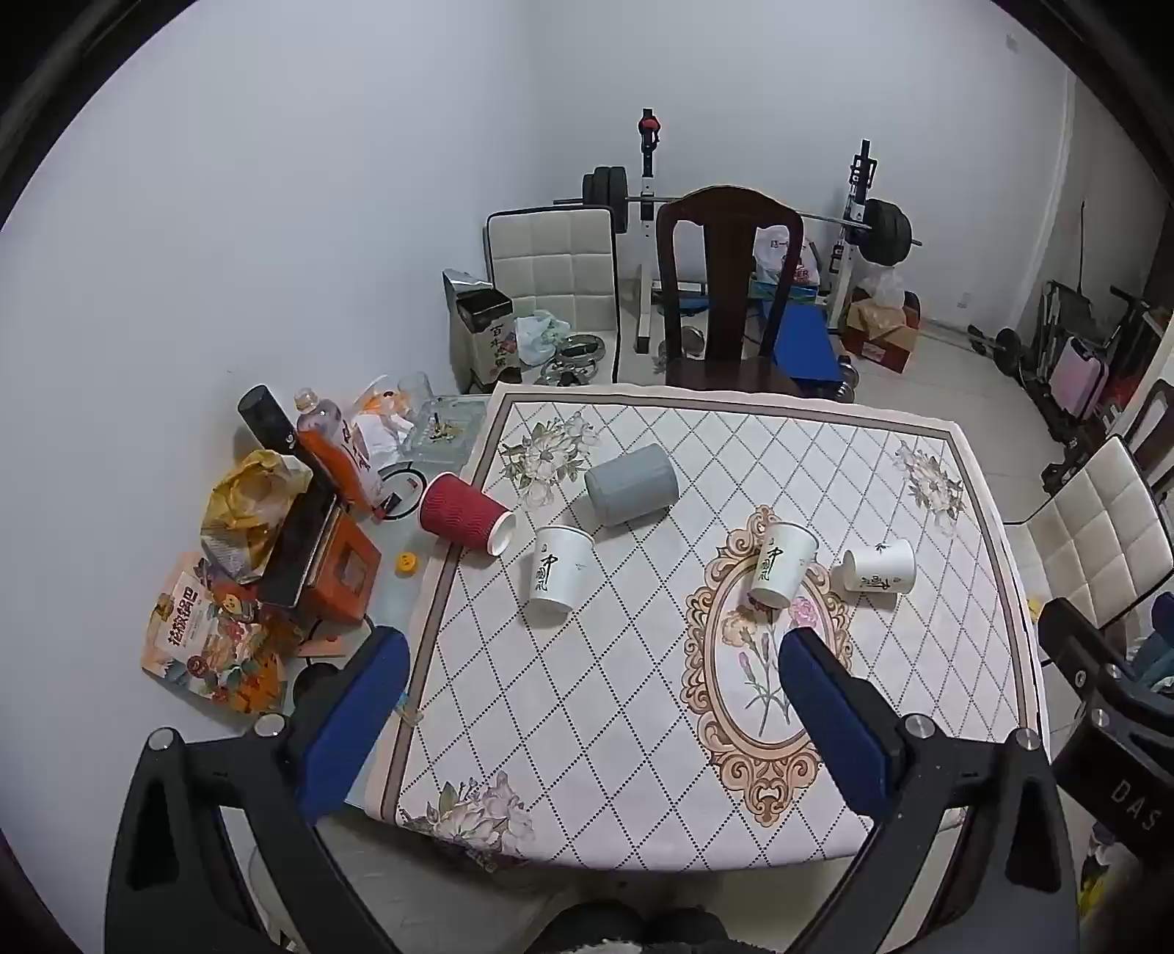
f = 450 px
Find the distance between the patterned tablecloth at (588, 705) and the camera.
The distance from the camera to the patterned tablecloth at (588, 705) is 18.4 in.
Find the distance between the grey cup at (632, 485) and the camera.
The distance from the camera to the grey cup at (632, 485) is 21.8 in.
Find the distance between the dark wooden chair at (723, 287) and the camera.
The distance from the camera to the dark wooden chair at (723, 287) is 45.4 in.
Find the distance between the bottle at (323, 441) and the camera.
The distance from the camera to the bottle at (323, 441) is 20.7 in.
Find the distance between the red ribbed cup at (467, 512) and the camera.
The distance from the camera to the red ribbed cup at (467, 512) is 21.8 in.
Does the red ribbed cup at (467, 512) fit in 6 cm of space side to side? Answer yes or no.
No
